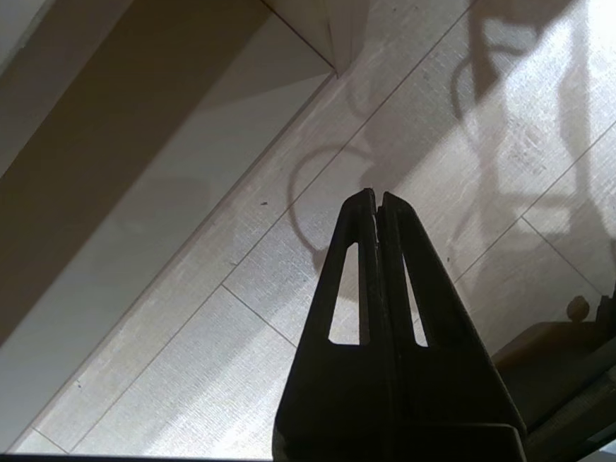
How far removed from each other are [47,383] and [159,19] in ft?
1.347

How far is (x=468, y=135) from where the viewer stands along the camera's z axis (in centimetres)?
48.3

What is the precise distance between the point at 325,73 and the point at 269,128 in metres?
0.070

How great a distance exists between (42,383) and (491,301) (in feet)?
1.702

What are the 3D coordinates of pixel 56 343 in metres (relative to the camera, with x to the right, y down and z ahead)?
(-0.269, 0.121, 0.508)

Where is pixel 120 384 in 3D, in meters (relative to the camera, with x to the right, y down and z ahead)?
(-0.231, 0.190, 0.580)

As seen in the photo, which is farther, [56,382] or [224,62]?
[56,382]

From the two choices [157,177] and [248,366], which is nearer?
[157,177]

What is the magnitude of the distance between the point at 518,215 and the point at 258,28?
13.21 inches

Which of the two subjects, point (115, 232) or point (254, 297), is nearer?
point (115, 232)

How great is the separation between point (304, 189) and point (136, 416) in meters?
0.359

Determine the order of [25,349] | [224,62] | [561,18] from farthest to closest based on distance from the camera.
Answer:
[25,349]
[561,18]
[224,62]

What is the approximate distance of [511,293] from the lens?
1.695 feet

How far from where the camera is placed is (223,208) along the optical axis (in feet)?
1.709

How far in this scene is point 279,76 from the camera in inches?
16.15

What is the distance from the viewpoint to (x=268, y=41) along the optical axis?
0.404 m

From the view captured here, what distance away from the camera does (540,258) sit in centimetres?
50.5

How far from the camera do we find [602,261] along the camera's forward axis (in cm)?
50.0

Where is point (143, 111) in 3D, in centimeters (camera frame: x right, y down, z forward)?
(-15.0, -11.0, 42.7)

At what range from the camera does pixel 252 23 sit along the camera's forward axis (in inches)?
15.79

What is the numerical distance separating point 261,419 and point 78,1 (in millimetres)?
569

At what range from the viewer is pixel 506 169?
48.8 cm

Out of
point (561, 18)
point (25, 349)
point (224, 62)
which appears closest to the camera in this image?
point (224, 62)
